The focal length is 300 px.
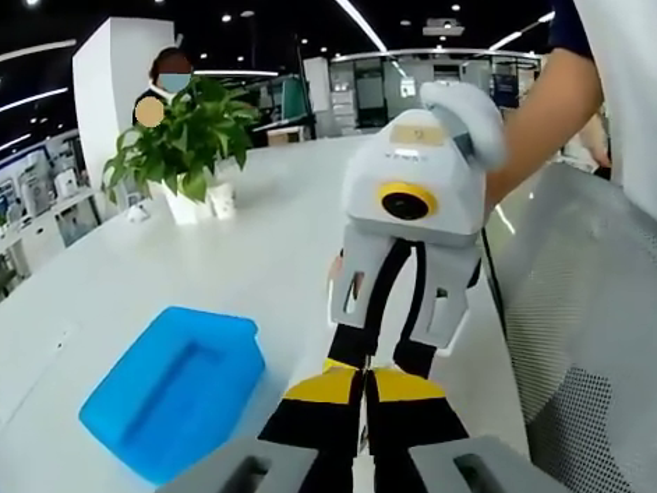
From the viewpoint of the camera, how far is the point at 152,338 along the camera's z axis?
256mm

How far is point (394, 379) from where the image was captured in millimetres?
100

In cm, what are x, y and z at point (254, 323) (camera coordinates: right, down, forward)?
(-6.6, 6.7, 24.9)

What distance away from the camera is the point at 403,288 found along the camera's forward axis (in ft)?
1.135

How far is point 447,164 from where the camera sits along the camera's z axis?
0.115 m

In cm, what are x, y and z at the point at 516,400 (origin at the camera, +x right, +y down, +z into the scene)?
(14.7, 12.7, 17.8)

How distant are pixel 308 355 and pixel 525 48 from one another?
671.6 cm

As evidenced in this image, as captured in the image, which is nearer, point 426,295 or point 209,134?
point 426,295

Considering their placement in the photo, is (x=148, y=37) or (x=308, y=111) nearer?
(x=308, y=111)

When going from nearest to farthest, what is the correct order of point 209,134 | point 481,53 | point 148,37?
point 209,134 < point 148,37 < point 481,53

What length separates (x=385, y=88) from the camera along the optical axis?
4986 mm

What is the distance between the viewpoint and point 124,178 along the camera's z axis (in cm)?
53.0

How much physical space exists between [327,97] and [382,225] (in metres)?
5.781

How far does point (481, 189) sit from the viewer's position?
0.442 ft

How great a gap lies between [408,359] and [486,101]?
14.2 cm

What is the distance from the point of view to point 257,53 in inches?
54.94

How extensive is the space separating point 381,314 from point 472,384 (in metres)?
0.119

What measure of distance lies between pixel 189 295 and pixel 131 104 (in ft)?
10.542

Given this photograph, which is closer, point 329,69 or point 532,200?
point 532,200

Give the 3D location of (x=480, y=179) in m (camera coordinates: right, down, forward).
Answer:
(0.077, -0.034, 0.133)

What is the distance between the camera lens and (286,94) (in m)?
1.654

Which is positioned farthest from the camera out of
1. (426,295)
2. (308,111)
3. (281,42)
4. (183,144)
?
(308,111)

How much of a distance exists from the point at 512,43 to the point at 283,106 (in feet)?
17.887
